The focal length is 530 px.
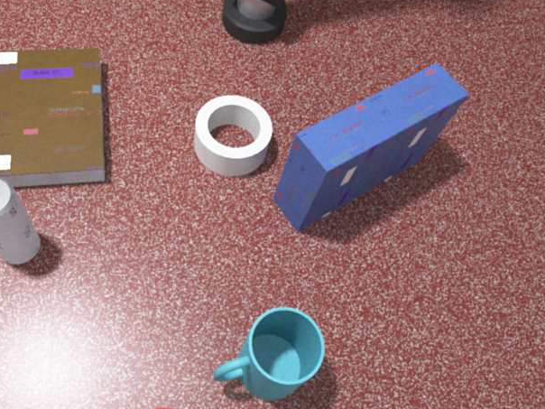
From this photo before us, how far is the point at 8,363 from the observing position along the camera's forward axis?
0.589 meters

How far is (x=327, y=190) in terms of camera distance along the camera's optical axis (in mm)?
657

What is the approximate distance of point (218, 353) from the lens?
25.11 inches

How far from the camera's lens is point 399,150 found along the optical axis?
2.312 ft

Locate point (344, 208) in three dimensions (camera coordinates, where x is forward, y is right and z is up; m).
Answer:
(0.766, 0.102, -0.005)

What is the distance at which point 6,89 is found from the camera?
0.723 meters

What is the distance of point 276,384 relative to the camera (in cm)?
53.7

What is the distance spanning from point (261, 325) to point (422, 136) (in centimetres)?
33.3

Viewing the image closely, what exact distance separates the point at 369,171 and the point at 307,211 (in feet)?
0.327

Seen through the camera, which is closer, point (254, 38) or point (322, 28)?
point (254, 38)

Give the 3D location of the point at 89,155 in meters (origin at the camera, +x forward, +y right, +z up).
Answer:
(0.695, -0.247, 0.066)

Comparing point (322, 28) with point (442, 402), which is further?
point (322, 28)

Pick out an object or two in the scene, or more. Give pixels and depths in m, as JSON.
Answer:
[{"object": "can", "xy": [2, 219], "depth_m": 0.542}, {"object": "book", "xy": [47, 118], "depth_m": 0.712}]

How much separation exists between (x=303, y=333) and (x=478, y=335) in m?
0.256

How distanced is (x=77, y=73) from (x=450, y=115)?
1.731ft

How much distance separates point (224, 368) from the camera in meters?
0.546

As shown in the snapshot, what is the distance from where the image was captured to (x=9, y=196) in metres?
0.544

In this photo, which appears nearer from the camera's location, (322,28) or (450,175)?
(450,175)
